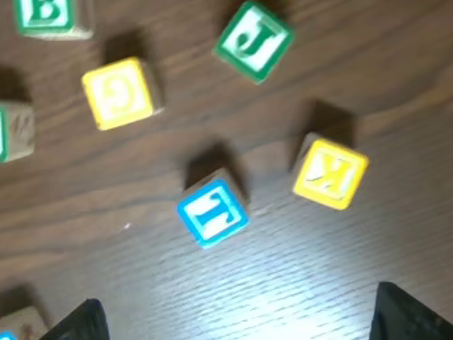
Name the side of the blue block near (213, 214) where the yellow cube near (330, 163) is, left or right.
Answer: Right
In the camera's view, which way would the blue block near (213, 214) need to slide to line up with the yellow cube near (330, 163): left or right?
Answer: Right
